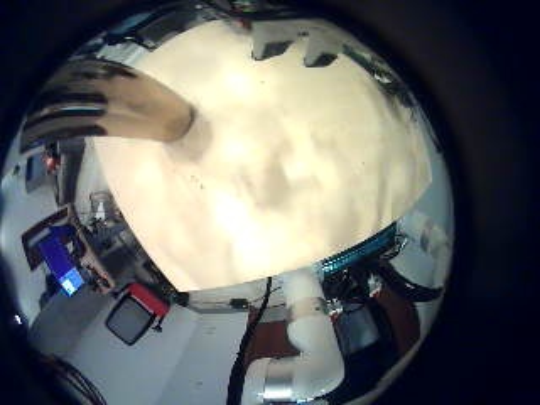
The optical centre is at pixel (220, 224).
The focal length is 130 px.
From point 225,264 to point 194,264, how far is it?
0.093 metres

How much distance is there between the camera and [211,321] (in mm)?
1478

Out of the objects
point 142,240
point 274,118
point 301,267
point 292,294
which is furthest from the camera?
point 142,240

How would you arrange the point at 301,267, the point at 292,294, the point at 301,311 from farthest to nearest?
1. the point at 301,267
2. the point at 292,294
3. the point at 301,311

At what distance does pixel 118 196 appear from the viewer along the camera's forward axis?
0.329m

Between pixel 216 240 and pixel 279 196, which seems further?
pixel 216 240

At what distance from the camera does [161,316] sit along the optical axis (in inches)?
43.35

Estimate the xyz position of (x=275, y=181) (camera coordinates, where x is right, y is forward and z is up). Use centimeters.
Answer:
(9.7, 21.4, 7.9)

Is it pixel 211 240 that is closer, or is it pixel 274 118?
pixel 274 118

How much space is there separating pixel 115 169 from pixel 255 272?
1.669 feet

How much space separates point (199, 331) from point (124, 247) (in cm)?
169.3

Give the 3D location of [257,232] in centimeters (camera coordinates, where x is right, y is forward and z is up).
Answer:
(7.3, 26.3, -1.6)

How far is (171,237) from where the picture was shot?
33.2 cm

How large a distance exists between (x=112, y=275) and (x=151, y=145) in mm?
2126

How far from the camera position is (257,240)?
10.65 inches

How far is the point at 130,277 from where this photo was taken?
5.811 feet

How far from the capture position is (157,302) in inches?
41.56

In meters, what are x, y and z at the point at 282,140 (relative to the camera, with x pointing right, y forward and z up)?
(0.104, 0.181, 0.146)

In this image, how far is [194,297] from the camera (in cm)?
165.4

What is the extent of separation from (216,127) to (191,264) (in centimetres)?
34.6

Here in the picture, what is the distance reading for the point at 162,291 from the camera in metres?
1.371

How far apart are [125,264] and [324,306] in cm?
245.8

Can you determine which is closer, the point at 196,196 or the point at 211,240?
the point at 196,196
